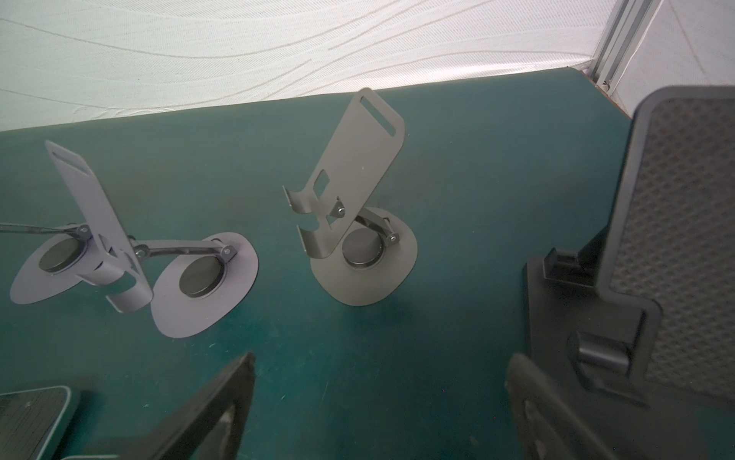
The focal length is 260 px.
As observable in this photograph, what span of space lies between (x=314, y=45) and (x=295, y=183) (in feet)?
0.688

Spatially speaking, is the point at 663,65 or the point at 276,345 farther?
the point at 663,65

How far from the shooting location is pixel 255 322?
18.4cm

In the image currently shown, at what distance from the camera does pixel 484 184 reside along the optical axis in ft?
0.788

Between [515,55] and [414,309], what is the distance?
372 mm

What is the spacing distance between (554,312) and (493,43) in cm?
34.7

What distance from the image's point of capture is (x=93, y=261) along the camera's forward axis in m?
0.236

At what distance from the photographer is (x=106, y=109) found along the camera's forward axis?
1.437ft

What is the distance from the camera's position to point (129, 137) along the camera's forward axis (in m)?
0.384

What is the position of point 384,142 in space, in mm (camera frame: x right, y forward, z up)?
(2, 127, 36)

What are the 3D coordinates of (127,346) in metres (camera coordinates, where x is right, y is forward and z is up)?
(-0.182, 0.185, -0.084)

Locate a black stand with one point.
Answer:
(655, 259)

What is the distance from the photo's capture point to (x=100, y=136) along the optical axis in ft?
1.305

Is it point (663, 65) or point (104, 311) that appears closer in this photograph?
point (104, 311)

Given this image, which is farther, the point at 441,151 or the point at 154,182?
the point at 154,182

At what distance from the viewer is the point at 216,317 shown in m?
0.189

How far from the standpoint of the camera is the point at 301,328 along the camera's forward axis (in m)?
0.178

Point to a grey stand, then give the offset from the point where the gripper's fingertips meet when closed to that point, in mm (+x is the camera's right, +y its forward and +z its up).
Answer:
(358, 207), offset (-10, 40, 57)

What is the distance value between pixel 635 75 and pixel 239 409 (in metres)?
0.508
